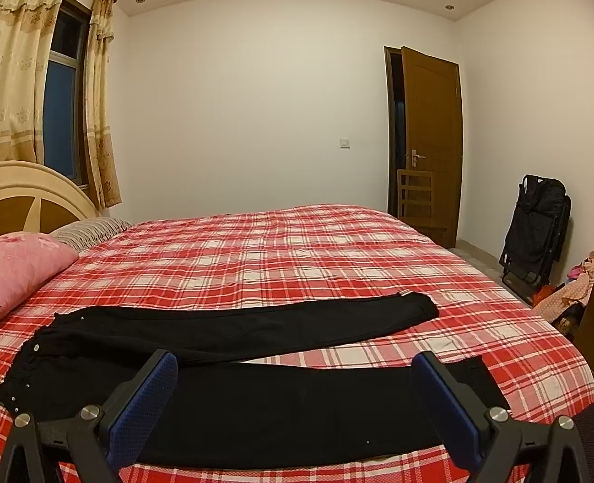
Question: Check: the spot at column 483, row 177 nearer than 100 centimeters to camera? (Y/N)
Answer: N.

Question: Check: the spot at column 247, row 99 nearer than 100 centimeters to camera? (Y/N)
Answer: N.

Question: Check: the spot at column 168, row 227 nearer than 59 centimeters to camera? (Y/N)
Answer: N.

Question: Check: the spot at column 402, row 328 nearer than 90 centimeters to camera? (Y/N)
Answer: Y.

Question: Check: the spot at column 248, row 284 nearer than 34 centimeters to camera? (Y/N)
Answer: N.

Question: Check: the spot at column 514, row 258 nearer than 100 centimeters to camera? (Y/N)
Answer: N.

